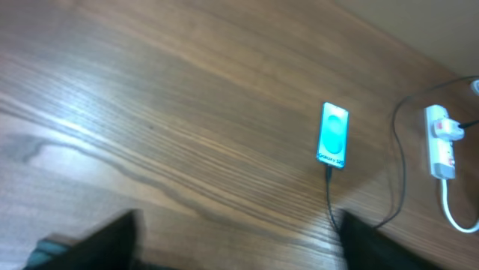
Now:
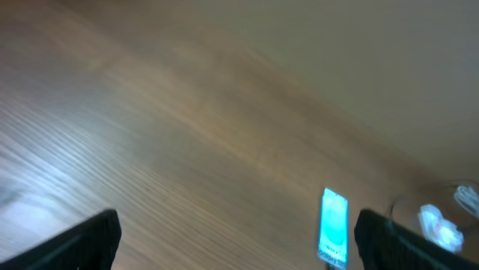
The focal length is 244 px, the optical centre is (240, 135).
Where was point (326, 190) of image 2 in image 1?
[326, 104]
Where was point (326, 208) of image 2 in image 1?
[326, 122]
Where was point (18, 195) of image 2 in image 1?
[41, 147]
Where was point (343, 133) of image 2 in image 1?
[348, 39]
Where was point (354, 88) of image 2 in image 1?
out of view
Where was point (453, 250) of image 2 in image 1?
[450, 144]
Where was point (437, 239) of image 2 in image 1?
[436, 137]
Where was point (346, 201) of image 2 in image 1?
[347, 112]
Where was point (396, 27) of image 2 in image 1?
out of view
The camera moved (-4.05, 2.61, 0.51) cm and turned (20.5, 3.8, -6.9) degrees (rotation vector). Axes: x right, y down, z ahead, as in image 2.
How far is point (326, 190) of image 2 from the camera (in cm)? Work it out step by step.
Match in image 1: (326, 104)
Lens distortion: small
Corrected for the turn = (326, 104) rotated by (-20.5, -3.8, 6.9) degrees = (308, 202)
Shift in x = 308 - 326 = -18 px
Pixels from centre = 308 - 240 = 68 px
Depth = (focal length · move right - pixels from centre · move ahead) / shift = (244 · (-4.05) - 68 · 0.51) / (-18) = (-988.2 - 34.68) / (-18) = -1022.88 / (-18) = 56.8 cm
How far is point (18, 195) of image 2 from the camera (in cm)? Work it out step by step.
Match in image 1: (41, 147)
Lens distortion: small
Corrected for the turn = (41, 147) rotated by (-20.5, -3.8, 6.9) degrees = (-9, 214)
Shift in x = -9 - 18 = -27 px
Pixels from centre = -9 - 240 = -249 px
Depth = (focal length · move right - pixels from centre · move ahead) / shift = (244 · (-4.05) - (-249) · 0.51) / (-27) = (-988.2 - (-126.99)) / (-27) = -861.21 / (-27) = 31.9 cm
